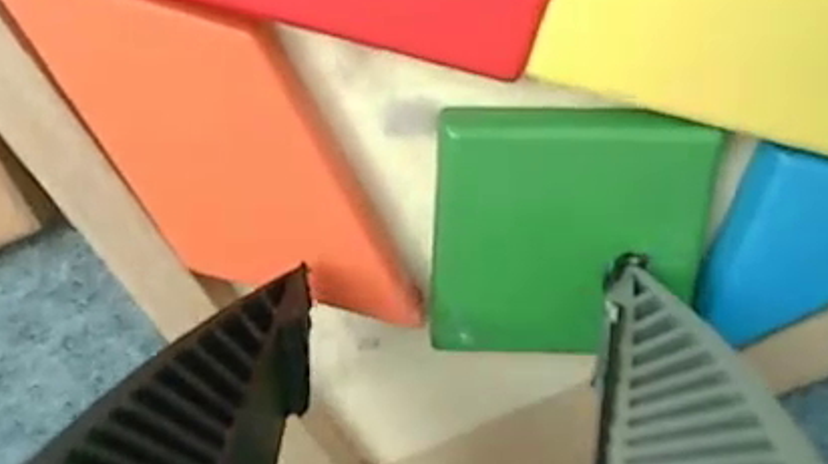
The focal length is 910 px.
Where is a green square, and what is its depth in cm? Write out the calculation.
Location: (547, 191)
Endpoints: (437, 227), (704, 235)
Size in the image = √((704 − 437)² + (235 − 227)²) = 267 px
True size ≈ 3.4 cm
Distance from the camera = focal length × true size / size in the image = 910 × 3.4 / 267 = 11.6 cm
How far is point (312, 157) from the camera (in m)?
0.113
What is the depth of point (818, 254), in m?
0.117
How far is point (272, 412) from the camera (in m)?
0.110
